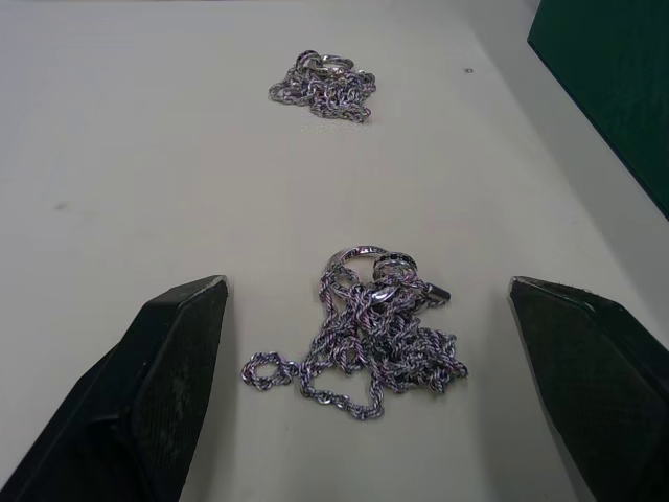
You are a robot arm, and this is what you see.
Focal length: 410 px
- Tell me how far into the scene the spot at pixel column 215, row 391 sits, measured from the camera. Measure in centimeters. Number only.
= 9.1
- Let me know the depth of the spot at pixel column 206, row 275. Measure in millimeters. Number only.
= 108
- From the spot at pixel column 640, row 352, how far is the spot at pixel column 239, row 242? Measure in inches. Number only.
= 3.6
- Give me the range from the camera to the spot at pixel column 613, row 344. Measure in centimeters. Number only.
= 6.5
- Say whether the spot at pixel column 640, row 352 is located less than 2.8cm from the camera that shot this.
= No.
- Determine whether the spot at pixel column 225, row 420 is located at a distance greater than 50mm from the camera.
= Yes.
